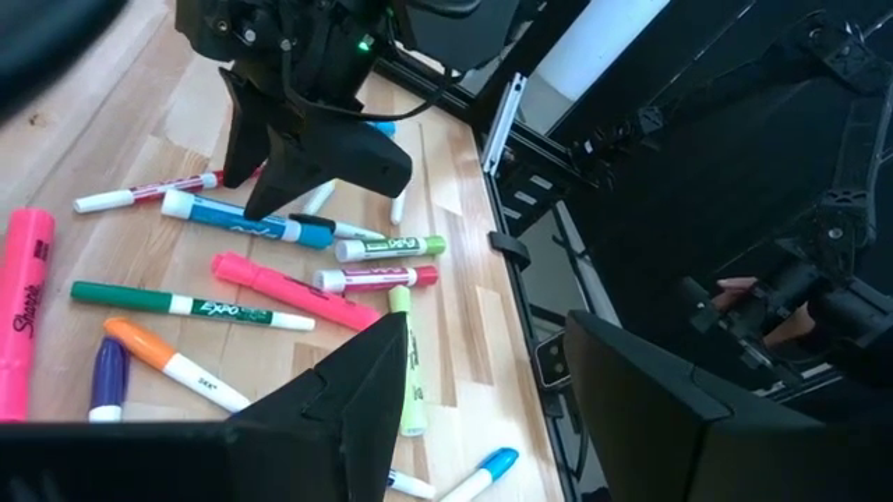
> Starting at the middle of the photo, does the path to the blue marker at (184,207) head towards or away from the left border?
towards
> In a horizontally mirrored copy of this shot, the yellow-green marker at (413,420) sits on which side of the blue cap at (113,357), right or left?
left
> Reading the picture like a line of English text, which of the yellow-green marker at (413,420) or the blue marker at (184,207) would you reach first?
the blue marker
